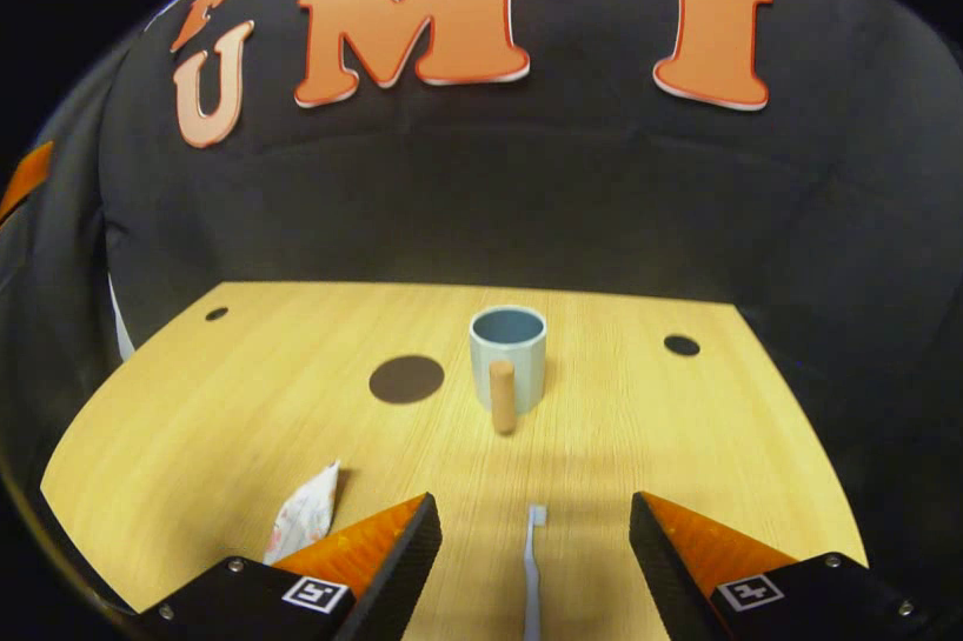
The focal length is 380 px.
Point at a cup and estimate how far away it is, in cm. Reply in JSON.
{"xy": [507, 328], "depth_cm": 38.3}
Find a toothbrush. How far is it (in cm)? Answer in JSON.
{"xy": [539, 511], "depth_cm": 27.3}
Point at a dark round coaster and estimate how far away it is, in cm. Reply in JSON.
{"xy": [409, 378], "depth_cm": 40.7}
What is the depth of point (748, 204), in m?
0.479
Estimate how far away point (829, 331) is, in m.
0.562
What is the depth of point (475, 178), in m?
0.507
